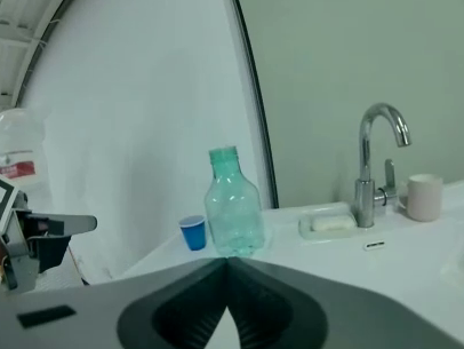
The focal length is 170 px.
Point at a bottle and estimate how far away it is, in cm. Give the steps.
Position in the image: (232, 199)
Edge pixels: (206, 205), (259, 198)
Span in pixels = √((259 - 206)² + (205 - 198)²) = 53 px
Physical span ≈ 12.0 cm
Depth = focal length · physical span / span in pixels = 170 · 12.0 / 53 = 38.5 cm
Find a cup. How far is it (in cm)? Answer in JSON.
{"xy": [191, 225], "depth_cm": 42.6}
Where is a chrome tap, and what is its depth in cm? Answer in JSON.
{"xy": [369, 197], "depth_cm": 31.4}
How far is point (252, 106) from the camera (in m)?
0.524
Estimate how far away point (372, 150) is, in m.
0.452
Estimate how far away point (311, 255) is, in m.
0.320
